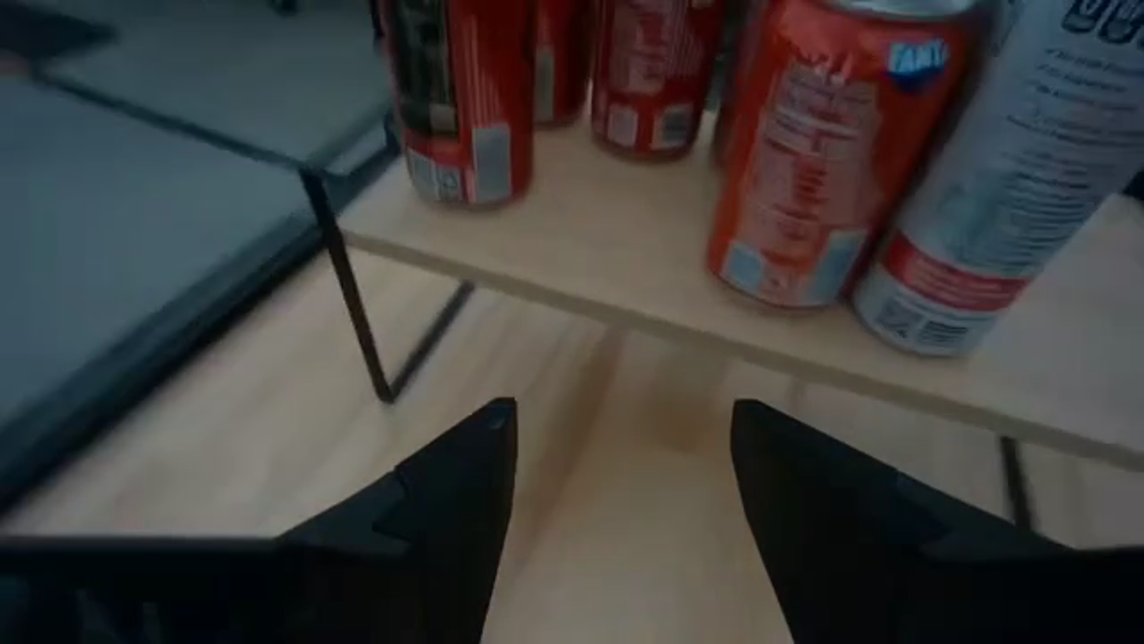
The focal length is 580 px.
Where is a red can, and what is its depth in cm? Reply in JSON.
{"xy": [656, 34], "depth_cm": 27.6}
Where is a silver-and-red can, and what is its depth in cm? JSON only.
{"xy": [562, 45], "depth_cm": 31.4}
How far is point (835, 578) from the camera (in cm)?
7.3
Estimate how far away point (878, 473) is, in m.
0.07
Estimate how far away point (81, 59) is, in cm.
248.8
